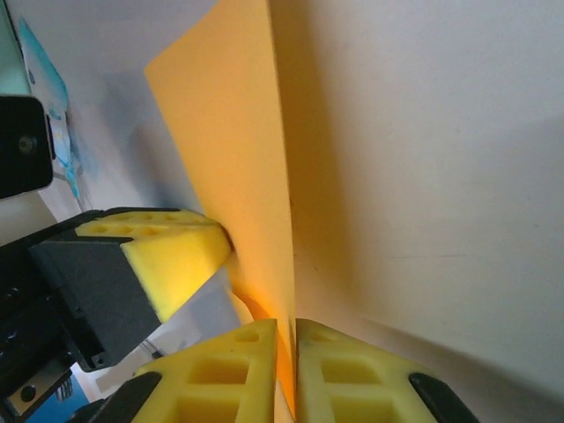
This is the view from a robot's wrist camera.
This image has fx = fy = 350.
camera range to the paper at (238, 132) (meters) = 0.106
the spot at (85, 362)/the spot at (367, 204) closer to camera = spot at (367, 204)
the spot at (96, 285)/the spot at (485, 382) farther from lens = spot at (96, 285)
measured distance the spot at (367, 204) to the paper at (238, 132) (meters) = 0.047
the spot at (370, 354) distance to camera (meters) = 0.071
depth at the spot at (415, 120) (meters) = 0.064
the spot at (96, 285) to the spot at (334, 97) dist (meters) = 0.115
